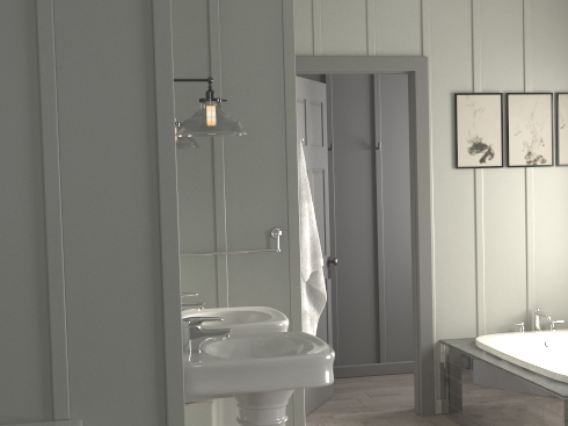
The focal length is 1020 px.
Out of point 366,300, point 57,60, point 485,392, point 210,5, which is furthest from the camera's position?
point 366,300

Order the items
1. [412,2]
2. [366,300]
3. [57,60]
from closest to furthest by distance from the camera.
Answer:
[57,60] → [412,2] → [366,300]

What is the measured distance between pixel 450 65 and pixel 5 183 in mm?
3756

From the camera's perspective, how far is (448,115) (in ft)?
20.5

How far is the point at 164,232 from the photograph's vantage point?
315cm

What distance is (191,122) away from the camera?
3.21 m

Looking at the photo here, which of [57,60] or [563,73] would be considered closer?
[57,60]

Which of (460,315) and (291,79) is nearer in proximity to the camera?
(291,79)

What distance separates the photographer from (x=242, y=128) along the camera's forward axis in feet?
10.7

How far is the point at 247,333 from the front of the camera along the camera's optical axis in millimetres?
4202

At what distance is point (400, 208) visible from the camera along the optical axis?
24.9 feet

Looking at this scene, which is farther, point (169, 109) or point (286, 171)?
point (286, 171)

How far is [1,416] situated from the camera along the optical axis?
3.09 meters

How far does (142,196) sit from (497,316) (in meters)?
3.73

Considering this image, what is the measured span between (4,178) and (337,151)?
4.58 m

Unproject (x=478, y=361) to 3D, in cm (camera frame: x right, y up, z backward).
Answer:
(109, -83, -567)

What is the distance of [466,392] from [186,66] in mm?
2488

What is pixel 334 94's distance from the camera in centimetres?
745

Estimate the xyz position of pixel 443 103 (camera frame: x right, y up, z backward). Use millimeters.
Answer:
(977, 665, -6241)

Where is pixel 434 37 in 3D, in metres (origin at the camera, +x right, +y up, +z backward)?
(0.92, 1.06, -6.21)

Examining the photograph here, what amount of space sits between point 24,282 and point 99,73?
2.17ft

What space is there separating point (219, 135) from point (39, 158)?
0.61 m

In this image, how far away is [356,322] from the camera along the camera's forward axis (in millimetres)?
7536
